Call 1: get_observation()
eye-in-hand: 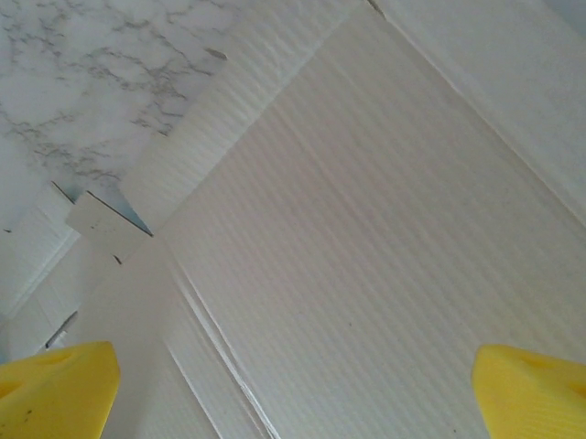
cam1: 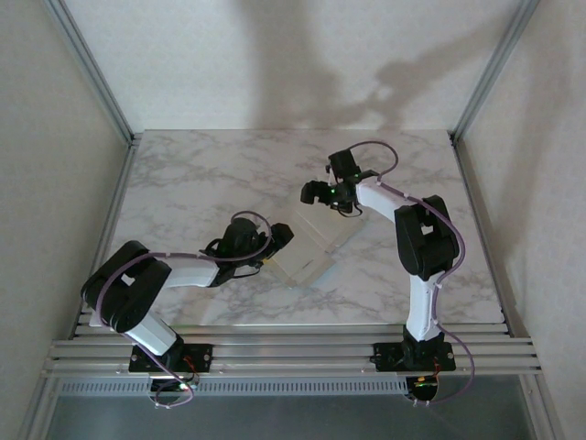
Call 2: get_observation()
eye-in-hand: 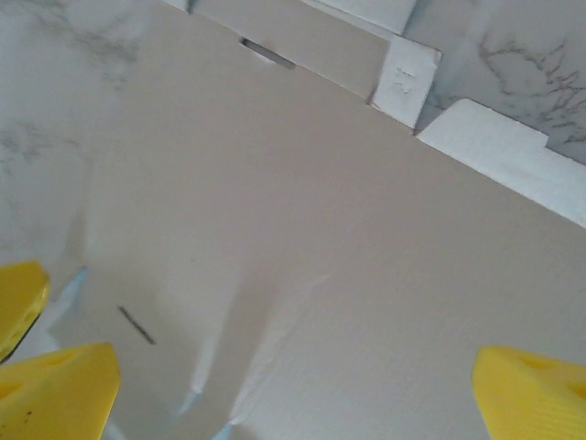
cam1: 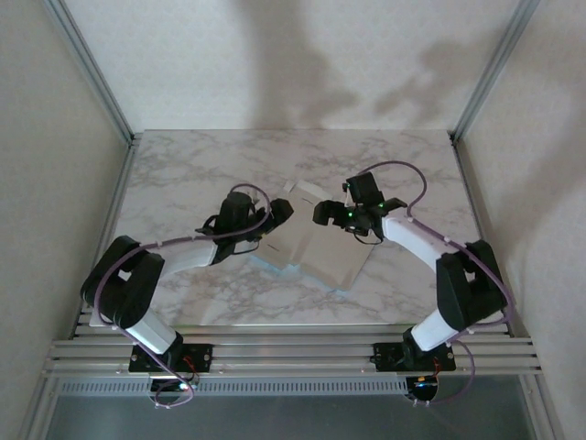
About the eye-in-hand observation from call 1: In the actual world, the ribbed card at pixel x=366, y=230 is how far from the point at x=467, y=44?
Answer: 6.6 centimetres.
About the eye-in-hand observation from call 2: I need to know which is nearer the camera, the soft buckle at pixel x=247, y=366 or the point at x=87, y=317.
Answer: The soft buckle at pixel x=247, y=366.
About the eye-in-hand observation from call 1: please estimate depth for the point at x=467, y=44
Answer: 11.0 centimetres.
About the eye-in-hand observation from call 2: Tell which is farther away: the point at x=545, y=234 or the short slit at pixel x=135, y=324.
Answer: The short slit at pixel x=135, y=324.
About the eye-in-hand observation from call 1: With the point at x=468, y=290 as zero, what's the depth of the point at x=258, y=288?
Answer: 3.3 centimetres.
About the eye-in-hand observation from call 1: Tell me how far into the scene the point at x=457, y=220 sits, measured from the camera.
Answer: 11.4 centimetres.
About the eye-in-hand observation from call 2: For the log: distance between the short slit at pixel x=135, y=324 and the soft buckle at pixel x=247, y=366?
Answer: 9.5 centimetres.
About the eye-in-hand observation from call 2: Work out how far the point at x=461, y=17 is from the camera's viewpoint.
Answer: 15.4 centimetres.
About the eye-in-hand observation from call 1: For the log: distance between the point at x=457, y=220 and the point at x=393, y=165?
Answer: 2.7 centimetres.
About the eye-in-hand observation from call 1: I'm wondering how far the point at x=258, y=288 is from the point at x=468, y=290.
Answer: 7.7 centimetres.
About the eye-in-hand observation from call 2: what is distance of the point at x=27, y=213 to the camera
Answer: 31.2 centimetres.
